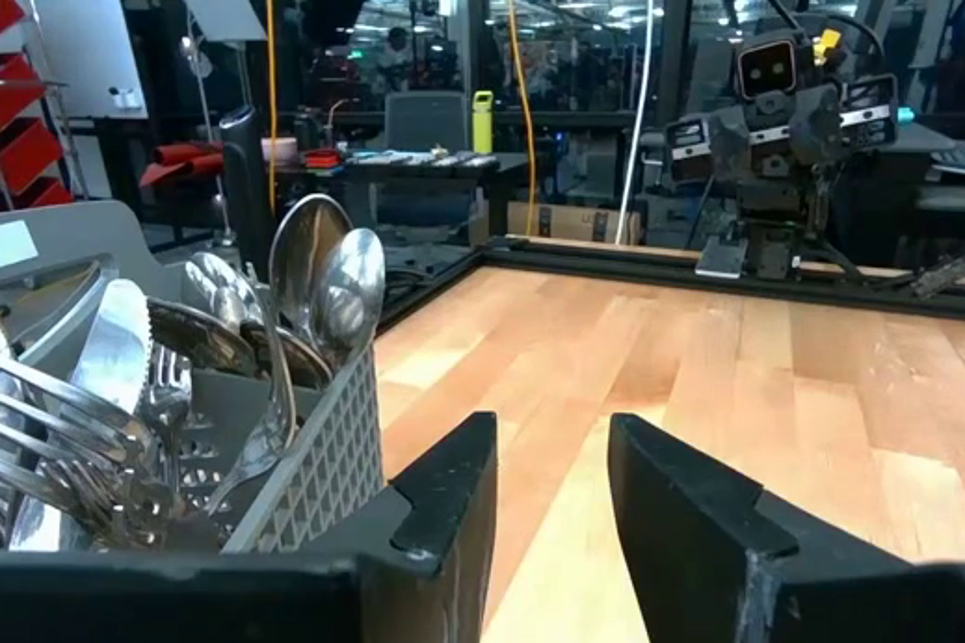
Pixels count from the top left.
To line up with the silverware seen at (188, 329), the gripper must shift left.
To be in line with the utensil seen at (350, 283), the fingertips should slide 6 cm to the left.
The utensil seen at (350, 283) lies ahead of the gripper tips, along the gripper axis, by 14 cm.
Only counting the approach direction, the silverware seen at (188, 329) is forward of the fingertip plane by 11 cm.
